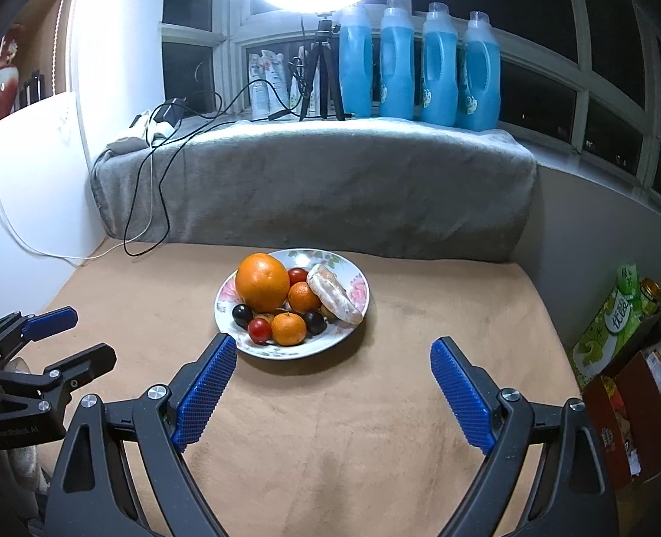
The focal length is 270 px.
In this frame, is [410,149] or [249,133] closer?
[410,149]

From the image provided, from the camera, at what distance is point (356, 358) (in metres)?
0.257

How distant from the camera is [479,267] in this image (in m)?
0.361

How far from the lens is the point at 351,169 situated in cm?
32.8

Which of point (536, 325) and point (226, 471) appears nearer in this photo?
point (226, 471)

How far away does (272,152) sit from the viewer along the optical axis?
1.076 ft

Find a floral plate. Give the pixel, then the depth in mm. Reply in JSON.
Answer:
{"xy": [356, 273], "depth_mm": 321}

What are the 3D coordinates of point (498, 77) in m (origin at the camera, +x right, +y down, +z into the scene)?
(0.344, -0.389, 0.359)

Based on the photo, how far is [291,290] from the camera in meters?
0.295

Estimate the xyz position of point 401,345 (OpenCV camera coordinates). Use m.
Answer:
(0.075, 0.081, 0.267)

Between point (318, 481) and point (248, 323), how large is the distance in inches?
6.81

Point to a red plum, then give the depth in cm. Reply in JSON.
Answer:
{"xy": [260, 331], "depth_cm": 25.0}

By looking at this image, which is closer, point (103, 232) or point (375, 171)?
point (375, 171)

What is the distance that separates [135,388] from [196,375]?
0.236m

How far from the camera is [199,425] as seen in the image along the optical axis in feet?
0.230

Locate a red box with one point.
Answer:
(634, 408)

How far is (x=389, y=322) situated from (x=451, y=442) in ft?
0.494

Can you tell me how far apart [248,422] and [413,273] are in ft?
0.923

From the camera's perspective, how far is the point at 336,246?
15.98 inches

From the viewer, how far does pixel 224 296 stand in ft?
0.994
